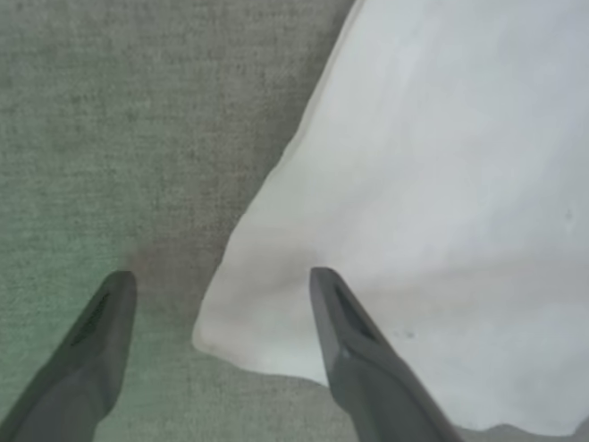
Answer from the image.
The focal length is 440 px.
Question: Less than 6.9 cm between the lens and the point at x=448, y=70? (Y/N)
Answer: N

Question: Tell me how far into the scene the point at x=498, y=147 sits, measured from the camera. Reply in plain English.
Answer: From where the picture was taken, the point at x=498, y=147 is about 11.3 cm away.

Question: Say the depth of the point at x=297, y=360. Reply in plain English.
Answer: The camera sees the point at x=297, y=360 at a depth of 11.5 cm.

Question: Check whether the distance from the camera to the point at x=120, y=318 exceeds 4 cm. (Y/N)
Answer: Y

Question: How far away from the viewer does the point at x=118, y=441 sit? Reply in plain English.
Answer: The depth of the point at x=118, y=441 is 11.6 cm.

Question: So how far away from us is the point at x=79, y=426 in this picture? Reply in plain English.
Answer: The point at x=79, y=426 sits 6.8 cm from the camera.

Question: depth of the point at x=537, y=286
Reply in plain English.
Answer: The point at x=537, y=286 is at a depth of 12.6 cm.

